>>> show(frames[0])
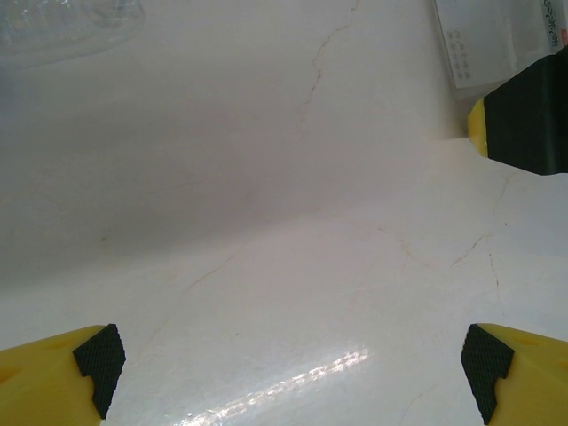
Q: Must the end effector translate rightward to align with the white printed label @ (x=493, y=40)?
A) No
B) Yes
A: B)
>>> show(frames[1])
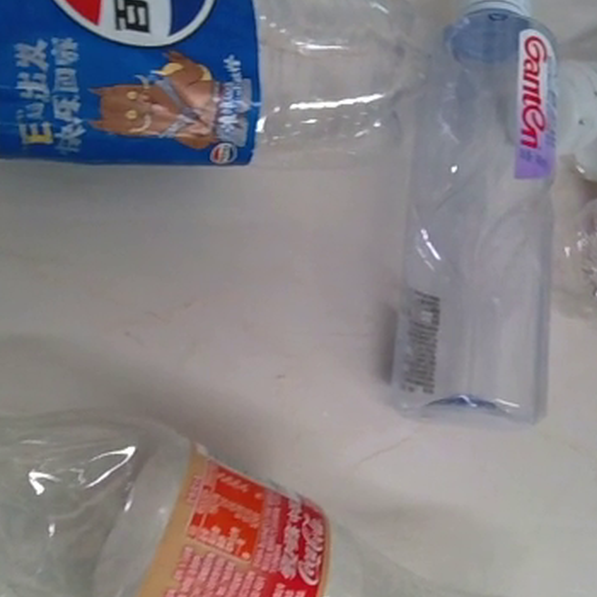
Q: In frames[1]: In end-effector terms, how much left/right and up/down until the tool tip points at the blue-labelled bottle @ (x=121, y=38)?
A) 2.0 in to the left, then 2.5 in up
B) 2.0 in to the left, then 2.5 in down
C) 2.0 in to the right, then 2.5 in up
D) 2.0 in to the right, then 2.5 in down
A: A)
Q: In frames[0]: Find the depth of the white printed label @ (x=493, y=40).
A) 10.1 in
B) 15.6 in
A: A)
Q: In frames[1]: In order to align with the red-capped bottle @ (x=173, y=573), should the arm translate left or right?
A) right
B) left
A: B)
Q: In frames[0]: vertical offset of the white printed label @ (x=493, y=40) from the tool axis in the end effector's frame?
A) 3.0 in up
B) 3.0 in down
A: A)
